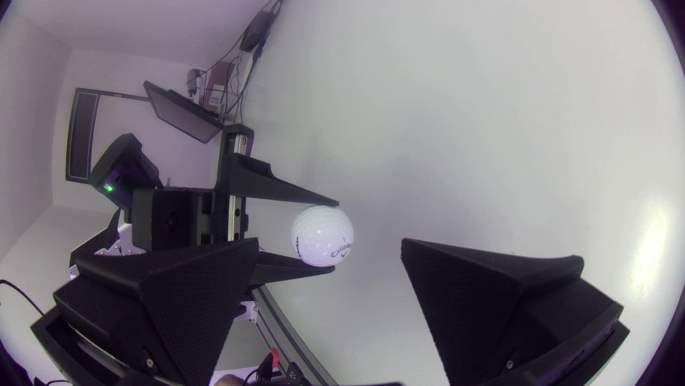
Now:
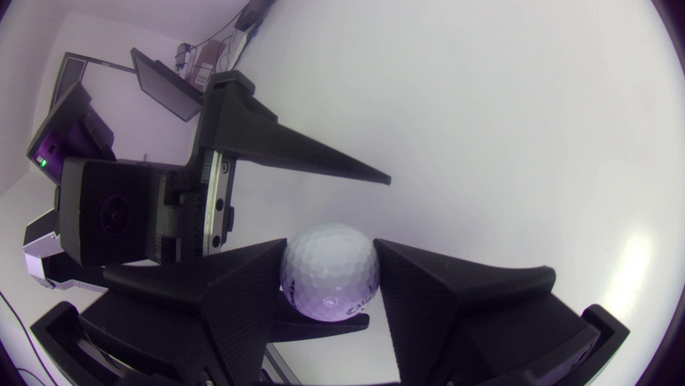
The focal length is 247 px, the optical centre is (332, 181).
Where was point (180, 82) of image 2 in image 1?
[195, 108]
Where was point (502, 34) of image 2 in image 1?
[472, 35]
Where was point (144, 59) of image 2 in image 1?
[158, 90]
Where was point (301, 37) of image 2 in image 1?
[301, 57]
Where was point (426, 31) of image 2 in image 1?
[406, 42]
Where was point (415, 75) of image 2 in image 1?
[400, 86]
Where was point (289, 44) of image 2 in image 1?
[292, 64]
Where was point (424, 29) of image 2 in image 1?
[404, 41]
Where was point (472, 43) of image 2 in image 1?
[446, 48]
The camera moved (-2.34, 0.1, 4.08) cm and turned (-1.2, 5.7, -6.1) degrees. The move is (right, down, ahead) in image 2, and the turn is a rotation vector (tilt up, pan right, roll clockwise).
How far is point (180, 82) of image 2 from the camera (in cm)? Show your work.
In image 1: (195, 108)
Lens distortion: too large to triangulate
Estimated depth ≈ 68.9 cm
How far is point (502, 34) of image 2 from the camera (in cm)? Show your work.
In image 1: (472, 35)
Lens distortion: too large to triangulate
Estimated depth ≈ 16.3 cm
